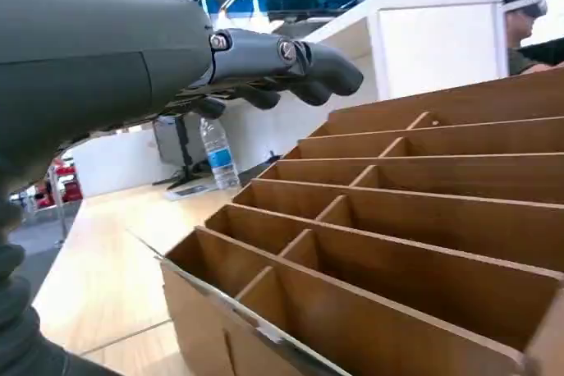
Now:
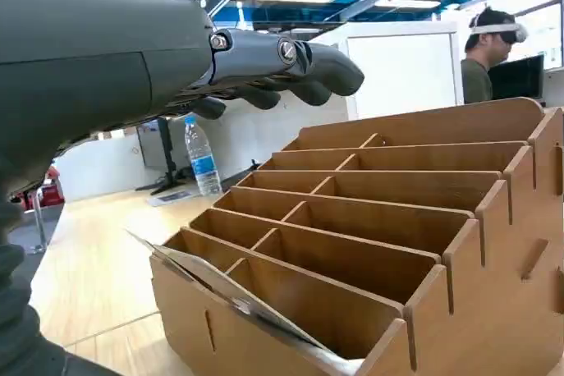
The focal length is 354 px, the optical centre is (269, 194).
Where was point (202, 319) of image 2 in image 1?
[220, 342]
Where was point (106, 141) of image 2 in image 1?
[123, 136]
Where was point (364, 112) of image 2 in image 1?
[398, 93]
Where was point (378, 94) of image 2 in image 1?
[413, 72]
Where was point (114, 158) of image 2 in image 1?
[131, 152]
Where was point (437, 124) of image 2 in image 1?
[510, 96]
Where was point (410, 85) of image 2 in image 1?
[449, 62]
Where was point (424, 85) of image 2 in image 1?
[464, 62]
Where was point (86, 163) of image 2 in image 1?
[103, 159]
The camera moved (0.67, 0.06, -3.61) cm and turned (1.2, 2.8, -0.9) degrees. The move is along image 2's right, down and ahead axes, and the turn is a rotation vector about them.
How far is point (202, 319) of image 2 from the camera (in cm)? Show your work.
Same point in image 1: (220, 342)
Lens distortion: small
Corrected for the turn = (220, 342) rotated by (-1.2, -2.8, 0.9) degrees = (199, 351)
Shift in y = 351 − 319 = 32 px
Pixels from centre = 351 − 194 = 157 px
Depth = (focal length × move down − pixels from centre × move ahead) / shift = (354 × 0.06 − 157 × (-3.61)) / 32 = (21.24 − (-566.77)) / 32 = 588.01 / 32 = 18.4 cm
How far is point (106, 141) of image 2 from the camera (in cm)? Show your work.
Same point in image 1: (123, 136)
Lens distortion: small
Corrected for the turn = (123, 136) rotated by (-1.2, -2.8, 0.9) degrees = (104, 140)
Shift in x = 104 − 106 = -2 px, too small to triangulate
Estimated depth ≈ 154.1 cm
